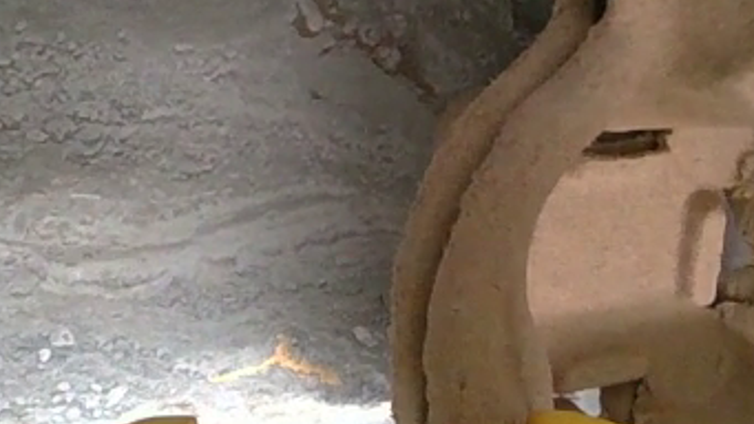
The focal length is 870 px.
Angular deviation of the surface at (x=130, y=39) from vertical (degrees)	90°
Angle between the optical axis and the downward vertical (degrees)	30°
